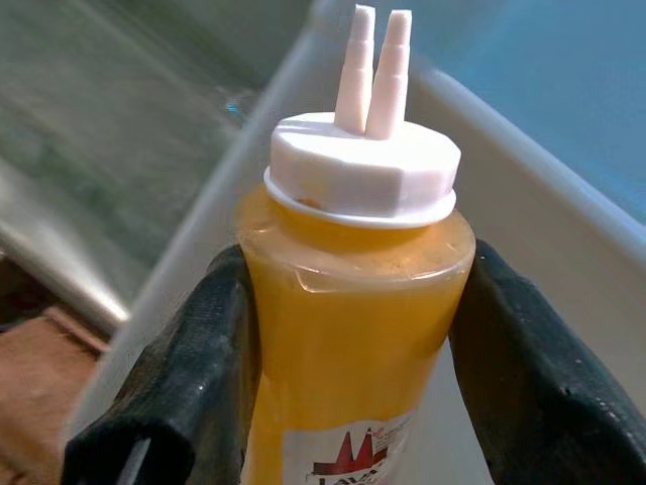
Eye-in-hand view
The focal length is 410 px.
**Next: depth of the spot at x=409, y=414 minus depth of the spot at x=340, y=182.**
2.9 cm

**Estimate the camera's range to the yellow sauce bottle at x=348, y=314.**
6.8 cm

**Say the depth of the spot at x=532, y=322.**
6.3 cm

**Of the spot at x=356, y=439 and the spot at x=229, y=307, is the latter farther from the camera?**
no

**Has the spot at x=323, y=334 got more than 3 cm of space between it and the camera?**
yes

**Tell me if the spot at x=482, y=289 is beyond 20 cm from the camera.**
no

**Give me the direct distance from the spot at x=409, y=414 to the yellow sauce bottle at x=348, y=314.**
3.9 cm

